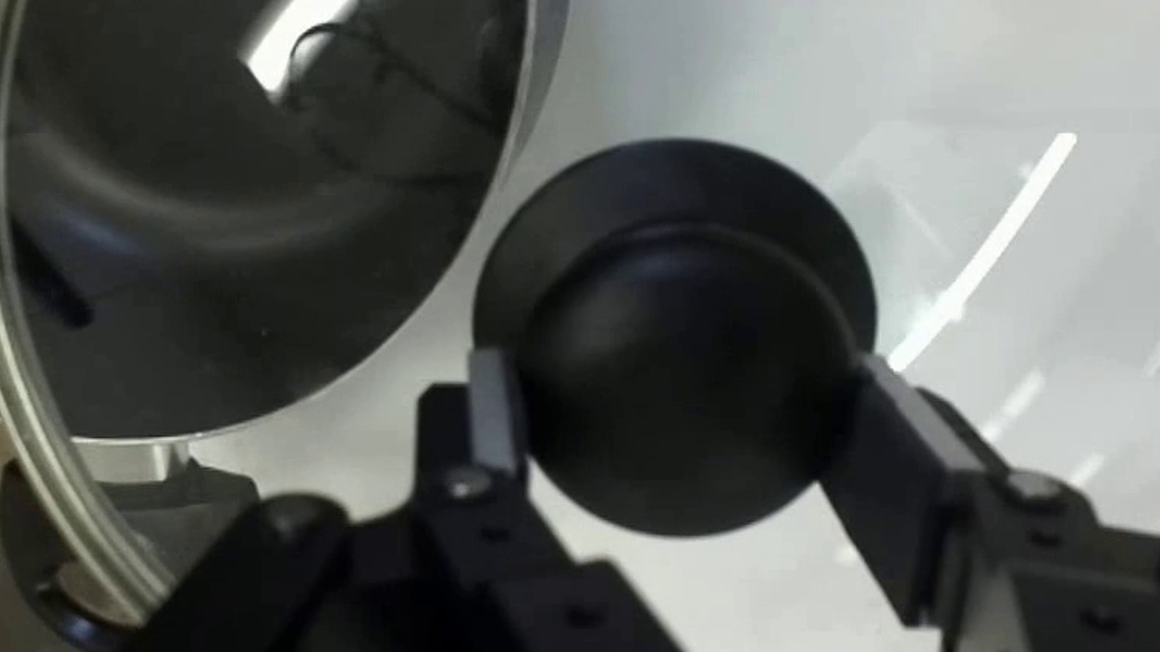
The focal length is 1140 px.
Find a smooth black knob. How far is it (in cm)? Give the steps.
Position in the image: (677, 281)
Endpoints: (596, 157), (778, 507)
Span in the image = √((778 − 596)² + (507 − 157)²) = 394 px
Actual span ≈ 5.8 cm
Depth = focal length × actual span ÷ span in the image = 1140 × 5.8 ÷ 394 = 16.8 cm
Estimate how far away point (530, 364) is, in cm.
16.2
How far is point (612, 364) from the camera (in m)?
0.16
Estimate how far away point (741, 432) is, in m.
0.16
